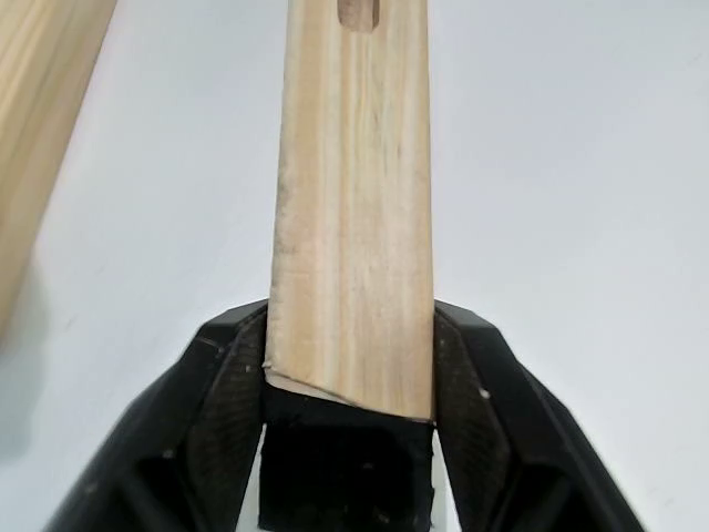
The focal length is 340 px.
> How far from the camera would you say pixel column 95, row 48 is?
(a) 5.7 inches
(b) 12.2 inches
a
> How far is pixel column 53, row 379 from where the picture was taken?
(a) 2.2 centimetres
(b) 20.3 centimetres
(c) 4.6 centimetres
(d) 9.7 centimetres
d
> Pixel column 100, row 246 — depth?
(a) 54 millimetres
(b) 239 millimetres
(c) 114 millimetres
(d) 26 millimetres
c
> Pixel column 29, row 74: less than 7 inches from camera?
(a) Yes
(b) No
a
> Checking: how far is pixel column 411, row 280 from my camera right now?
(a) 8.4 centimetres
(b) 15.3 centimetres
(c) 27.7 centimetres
a
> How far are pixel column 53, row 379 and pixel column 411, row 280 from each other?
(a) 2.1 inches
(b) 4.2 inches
b
